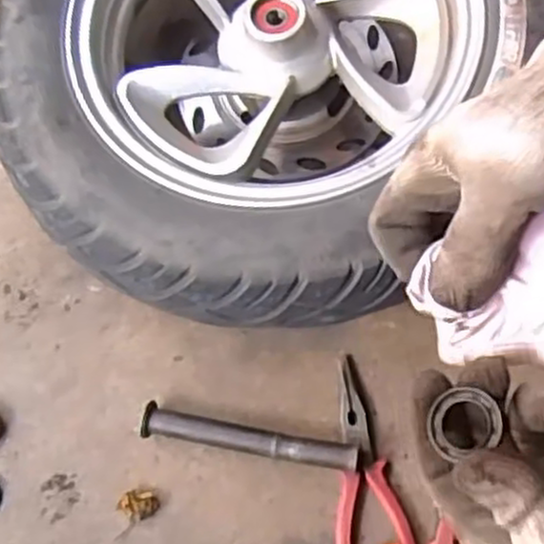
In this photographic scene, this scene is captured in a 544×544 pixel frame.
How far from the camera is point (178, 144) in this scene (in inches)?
19.75

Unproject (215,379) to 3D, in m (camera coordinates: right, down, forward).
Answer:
(-0.038, 0.073, 0.539)

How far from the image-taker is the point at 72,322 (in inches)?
22.24

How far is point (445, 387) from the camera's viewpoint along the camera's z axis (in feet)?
1.071

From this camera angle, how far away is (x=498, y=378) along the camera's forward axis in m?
0.317

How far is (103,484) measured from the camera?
52.6cm

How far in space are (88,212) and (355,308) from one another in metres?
0.170

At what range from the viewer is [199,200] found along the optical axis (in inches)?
18.24

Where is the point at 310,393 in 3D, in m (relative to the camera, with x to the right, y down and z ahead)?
(0.027, 0.081, 0.524)

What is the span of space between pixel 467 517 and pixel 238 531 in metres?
0.213

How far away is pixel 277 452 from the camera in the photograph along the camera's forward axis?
0.498m

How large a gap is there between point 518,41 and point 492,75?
28mm

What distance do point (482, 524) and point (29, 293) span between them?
0.374 metres

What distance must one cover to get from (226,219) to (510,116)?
203 mm

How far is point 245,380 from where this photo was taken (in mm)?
536

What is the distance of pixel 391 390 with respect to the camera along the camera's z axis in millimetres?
523

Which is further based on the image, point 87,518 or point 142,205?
point 87,518

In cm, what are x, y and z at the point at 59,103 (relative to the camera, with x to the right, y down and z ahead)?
(-13.2, -10.7, 48.5)

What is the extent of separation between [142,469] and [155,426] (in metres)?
0.030
